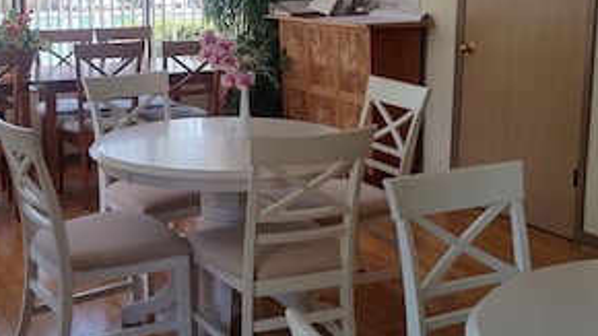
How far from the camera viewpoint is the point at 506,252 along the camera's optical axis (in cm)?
442

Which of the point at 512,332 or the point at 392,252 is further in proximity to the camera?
the point at 392,252

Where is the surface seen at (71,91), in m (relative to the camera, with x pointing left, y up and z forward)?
(1.35, 0.45, 5.18)

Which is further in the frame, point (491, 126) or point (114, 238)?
point (491, 126)

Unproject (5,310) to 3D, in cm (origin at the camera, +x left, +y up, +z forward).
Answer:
(119, -58, 357)

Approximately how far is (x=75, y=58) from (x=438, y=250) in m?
2.43

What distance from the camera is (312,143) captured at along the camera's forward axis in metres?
2.73

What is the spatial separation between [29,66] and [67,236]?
2009mm

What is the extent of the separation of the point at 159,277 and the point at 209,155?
1013 millimetres

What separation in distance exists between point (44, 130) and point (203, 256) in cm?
247

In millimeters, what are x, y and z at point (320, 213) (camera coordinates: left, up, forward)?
(-66, -144, 2904)

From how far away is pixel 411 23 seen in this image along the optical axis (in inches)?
205

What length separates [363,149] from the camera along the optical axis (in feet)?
9.35

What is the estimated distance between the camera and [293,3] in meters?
6.15

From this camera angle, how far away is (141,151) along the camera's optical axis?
3.24 m

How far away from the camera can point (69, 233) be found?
308cm

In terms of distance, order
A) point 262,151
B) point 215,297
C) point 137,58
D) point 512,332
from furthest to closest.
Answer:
point 137,58 → point 215,297 → point 262,151 → point 512,332

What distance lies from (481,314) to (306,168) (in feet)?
4.15

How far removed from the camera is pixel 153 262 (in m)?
3.02

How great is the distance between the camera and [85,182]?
16.5 feet

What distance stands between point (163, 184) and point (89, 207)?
2.14 meters

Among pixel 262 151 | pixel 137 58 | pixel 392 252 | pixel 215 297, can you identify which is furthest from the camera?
pixel 137 58

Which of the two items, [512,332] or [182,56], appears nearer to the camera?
[512,332]
